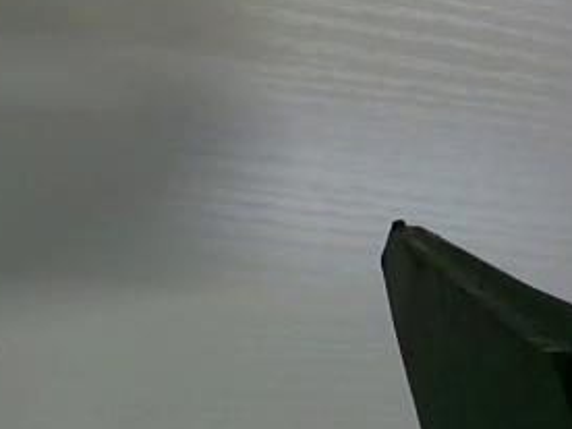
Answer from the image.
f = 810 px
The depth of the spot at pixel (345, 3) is 18 centimeters.
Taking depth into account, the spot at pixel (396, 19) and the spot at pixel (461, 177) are 5 centimeters apart.
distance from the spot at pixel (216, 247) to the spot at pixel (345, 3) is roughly 7 centimeters
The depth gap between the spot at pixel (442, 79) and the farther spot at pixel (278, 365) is 3 centimeters.
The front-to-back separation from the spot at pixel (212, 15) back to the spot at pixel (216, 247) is 3 centimeters.
